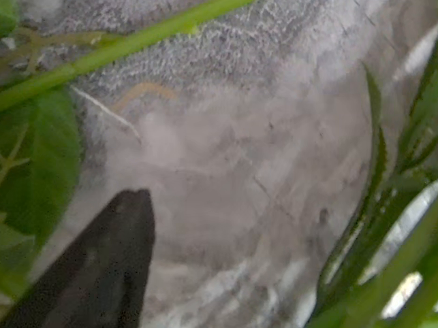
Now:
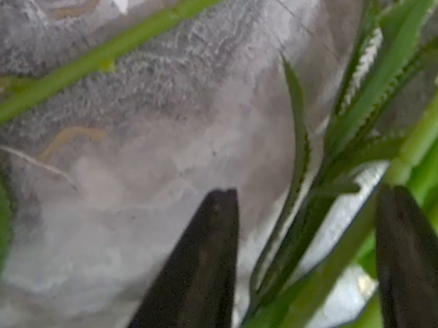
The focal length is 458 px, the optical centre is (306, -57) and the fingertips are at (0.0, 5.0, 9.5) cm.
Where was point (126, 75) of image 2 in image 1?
[200, 40]
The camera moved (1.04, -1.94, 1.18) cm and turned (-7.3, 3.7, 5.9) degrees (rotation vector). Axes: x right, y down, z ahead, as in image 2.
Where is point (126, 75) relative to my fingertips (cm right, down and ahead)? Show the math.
Same point in image 1: (200, 40)
Lens distortion: small
With the camera's turn undone = (200, 40) rotated by (7.3, -3.7, -5.9) degrees = (178, -7)
Shift in y = -7 - 75 = -82 px
Pixels from centre = -7 - (-57) = 50 px
Depth = (focal length * move down - pixels from centre * move ahead) / shift = (458 * (-1.94) - 50 * 1.18) / (-82) = (-888.52 - 59) / (-82) = -947.52 / (-82) = 11.6 cm
Right of the camera: about -4.5 cm
Down from the camera: about 3.1 cm
Offset = (right, down, depth) - fingertips = (-4.5, 3.1, 11.6) - (0.0, 5.0, 9.5) = (-4.5, -1.9, 2.1) cm
Would closing now pinch that exact spot? no
